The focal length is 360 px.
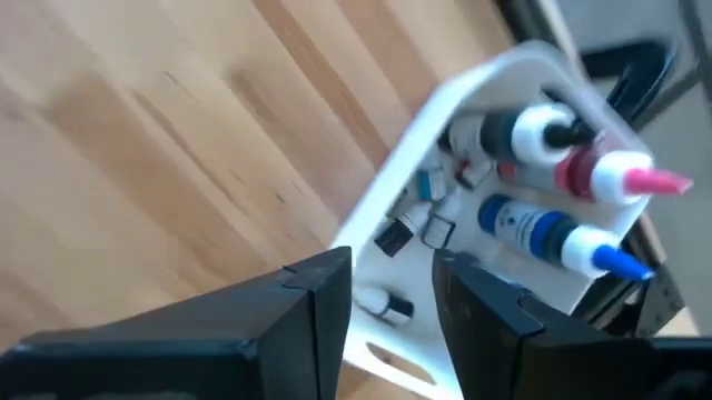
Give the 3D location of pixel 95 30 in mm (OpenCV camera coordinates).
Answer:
(-146, -94, 195)

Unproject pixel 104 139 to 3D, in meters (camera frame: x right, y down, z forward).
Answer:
(-0.150, -0.036, 0.207)

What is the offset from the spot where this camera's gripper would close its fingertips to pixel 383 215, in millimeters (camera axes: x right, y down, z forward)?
(1, -11, 101)

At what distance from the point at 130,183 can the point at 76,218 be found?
1.44 inches

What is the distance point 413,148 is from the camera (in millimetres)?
228

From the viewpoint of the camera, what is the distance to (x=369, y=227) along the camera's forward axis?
21.7 centimetres

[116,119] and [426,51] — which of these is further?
[426,51]

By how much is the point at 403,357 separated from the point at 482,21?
0.777 feet

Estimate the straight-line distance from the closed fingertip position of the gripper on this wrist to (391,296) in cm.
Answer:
17.2

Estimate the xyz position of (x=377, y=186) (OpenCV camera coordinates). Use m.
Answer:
(0.010, -0.011, 0.253)

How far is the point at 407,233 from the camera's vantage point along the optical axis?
0.831 ft

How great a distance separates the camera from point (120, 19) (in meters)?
0.197

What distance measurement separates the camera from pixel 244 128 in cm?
22.7

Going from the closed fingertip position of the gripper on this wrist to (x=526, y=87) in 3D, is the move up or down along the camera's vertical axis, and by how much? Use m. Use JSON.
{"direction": "up", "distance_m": 0.082}

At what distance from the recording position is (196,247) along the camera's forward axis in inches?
9.22

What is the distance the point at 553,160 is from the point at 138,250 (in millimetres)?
253

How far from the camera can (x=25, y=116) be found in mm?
195

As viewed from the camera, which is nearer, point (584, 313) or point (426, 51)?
point (426, 51)

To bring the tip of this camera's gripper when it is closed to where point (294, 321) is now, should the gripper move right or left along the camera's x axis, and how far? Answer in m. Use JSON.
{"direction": "left", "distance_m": 0.021}

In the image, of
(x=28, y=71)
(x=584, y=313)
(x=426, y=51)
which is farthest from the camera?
(x=584, y=313)

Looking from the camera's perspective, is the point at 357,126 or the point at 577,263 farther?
the point at 357,126

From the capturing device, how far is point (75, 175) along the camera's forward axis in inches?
8.14

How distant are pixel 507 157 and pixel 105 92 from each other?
9.20 inches

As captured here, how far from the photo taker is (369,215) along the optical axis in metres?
0.231

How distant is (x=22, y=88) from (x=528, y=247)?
30.4 centimetres

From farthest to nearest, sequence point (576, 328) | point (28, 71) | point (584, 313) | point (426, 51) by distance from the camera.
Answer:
point (584, 313)
point (426, 51)
point (28, 71)
point (576, 328)

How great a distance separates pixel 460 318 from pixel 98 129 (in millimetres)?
224
